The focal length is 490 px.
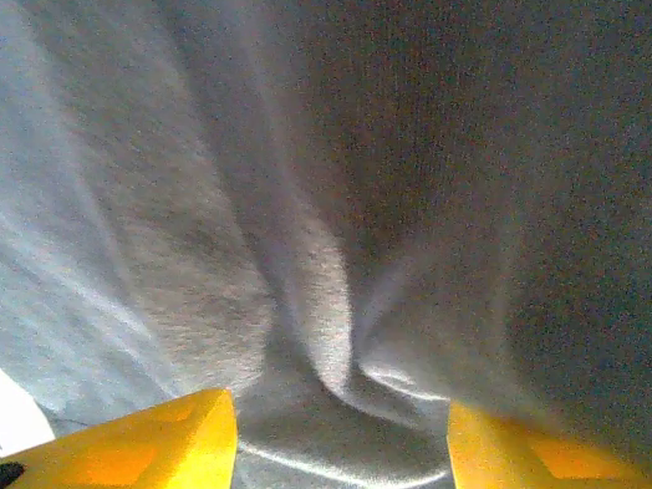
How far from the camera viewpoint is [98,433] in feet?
0.240

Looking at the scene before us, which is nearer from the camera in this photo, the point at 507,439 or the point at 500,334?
the point at 507,439

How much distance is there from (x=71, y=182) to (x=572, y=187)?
0.374 ft

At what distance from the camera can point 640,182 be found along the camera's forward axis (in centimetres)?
7.3

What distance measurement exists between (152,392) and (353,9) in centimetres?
13.9

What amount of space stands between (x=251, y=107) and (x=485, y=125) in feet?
0.139

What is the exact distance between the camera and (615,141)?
7.1 centimetres

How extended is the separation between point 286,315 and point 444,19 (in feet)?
0.242

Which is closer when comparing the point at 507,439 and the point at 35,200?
the point at 507,439

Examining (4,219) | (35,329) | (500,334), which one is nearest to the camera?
(500,334)

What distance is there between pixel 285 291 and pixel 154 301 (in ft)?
0.131

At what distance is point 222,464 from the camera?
0.087 metres

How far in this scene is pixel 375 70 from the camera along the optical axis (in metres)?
0.079

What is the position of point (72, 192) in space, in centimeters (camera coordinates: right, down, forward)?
(-6.5, -1.3, 12.6)

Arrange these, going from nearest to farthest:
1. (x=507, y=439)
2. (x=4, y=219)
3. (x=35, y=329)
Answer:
(x=507, y=439), (x=4, y=219), (x=35, y=329)

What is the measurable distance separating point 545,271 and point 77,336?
0.481ft

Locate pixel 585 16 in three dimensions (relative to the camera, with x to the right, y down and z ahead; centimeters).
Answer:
(3.5, -3.1, 6.5)

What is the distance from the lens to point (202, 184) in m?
0.108

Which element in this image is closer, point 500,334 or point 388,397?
point 500,334

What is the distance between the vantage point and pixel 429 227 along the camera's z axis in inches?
3.59

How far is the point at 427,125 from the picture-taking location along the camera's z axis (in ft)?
0.264

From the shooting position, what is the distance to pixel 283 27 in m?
0.081

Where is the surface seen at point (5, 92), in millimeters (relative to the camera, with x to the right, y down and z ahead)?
(-76, -36, 115)
